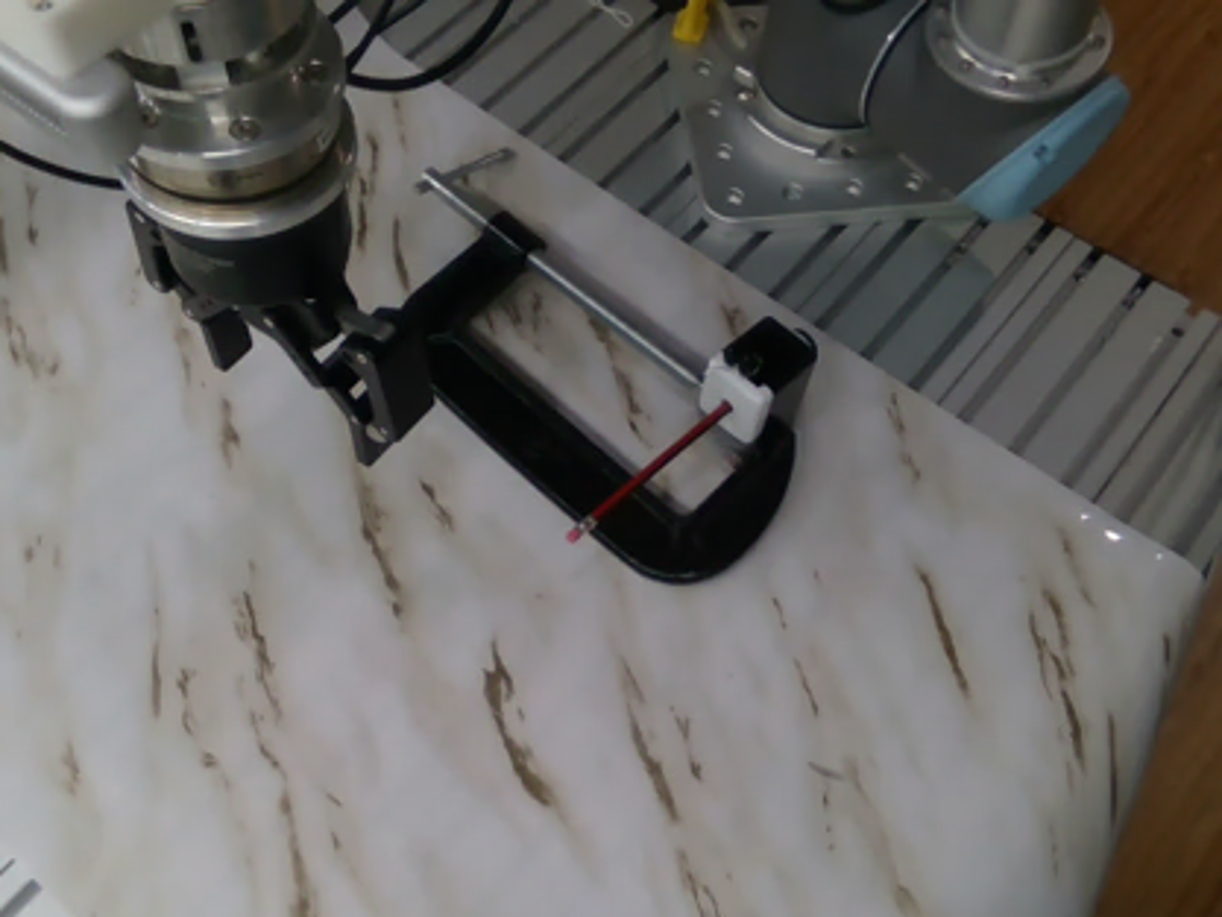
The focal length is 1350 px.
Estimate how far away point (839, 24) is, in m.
0.92
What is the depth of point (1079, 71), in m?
0.83
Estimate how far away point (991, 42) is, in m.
0.81
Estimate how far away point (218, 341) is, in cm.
64.4
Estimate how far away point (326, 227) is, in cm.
52.4
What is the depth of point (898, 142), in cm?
92.9
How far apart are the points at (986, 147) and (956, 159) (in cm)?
2.4
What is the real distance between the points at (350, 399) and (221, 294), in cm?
7.8
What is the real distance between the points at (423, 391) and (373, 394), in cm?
2.8
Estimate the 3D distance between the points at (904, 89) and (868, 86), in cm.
2.8
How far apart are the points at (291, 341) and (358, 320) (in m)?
0.04
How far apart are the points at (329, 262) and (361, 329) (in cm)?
2.9
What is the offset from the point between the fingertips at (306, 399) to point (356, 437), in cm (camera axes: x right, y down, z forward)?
3.0, 2.1, -3.8
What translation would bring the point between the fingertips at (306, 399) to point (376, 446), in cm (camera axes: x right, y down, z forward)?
3.8, 2.5, -3.5
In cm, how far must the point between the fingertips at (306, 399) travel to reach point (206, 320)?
5.9
